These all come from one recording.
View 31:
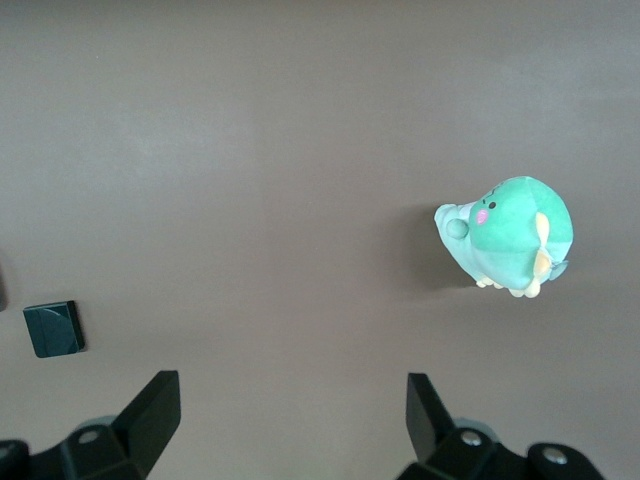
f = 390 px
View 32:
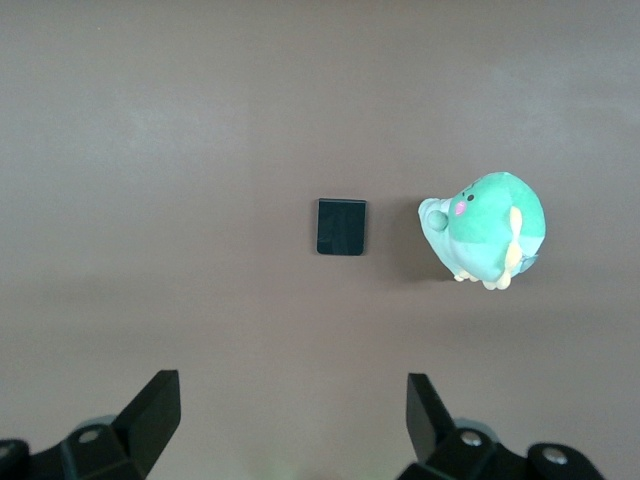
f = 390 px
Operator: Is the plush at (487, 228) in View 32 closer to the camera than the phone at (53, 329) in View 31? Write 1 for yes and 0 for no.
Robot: 1
